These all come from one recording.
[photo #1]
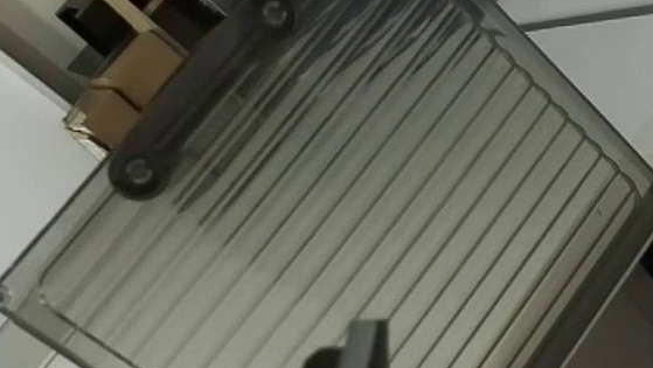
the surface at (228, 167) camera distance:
326 millimeters
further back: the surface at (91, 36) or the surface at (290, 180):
the surface at (91, 36)
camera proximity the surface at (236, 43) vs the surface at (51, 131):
the surface at (236, 43)
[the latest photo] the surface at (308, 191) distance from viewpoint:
337 millimeters
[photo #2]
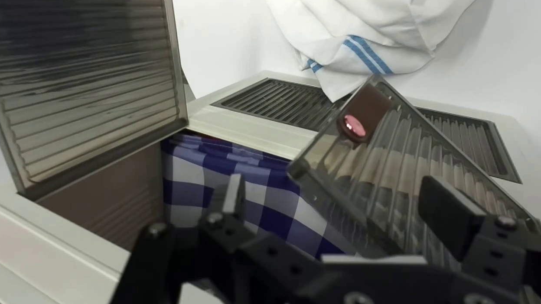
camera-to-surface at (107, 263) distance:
201 millimeters
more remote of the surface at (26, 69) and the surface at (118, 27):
the surface at (118, 27)
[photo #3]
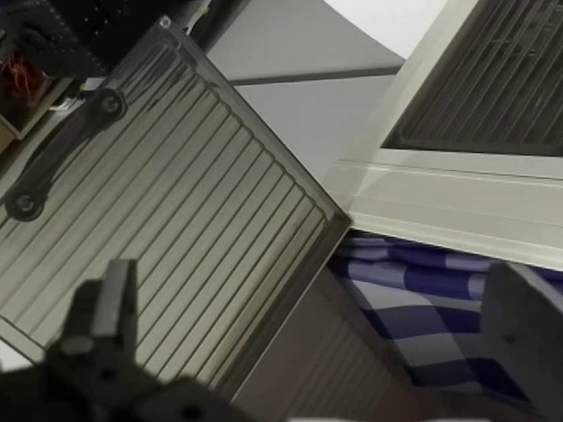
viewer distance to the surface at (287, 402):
500 millimeters
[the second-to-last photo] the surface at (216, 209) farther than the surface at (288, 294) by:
47 millimeters
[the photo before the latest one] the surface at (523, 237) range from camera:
109 millimeters
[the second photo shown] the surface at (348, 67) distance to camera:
517 millimeters
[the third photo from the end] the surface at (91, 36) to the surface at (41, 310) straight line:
2259 millimeters
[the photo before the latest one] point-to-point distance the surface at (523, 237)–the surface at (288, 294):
87 millimeters
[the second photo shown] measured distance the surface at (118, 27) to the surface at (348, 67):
343 millimeters
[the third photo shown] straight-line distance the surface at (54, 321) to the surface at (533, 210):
267 millimeters
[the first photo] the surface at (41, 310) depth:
305 millimeters
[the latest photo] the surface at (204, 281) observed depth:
405 millimeters
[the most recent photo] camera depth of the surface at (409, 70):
509 millimeters
